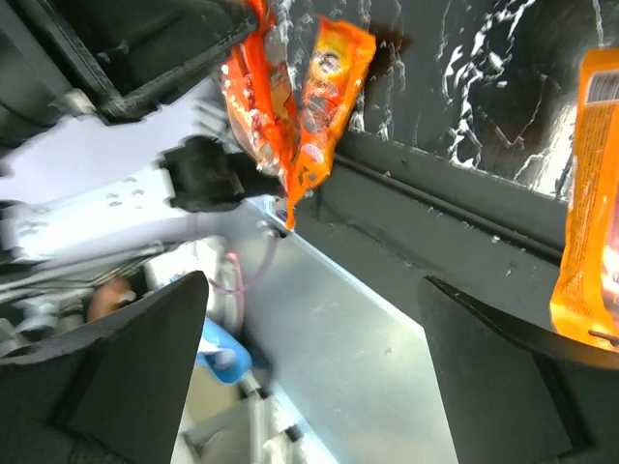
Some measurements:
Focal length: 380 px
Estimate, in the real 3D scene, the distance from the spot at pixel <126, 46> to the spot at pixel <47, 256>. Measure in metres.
0.367 m
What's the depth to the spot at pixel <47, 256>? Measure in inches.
17.7 in
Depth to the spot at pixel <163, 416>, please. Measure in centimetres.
10.9 cm
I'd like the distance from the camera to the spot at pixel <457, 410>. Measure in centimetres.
11.0 cm
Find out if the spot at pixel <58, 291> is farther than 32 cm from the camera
yes
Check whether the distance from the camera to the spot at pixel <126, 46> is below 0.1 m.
no
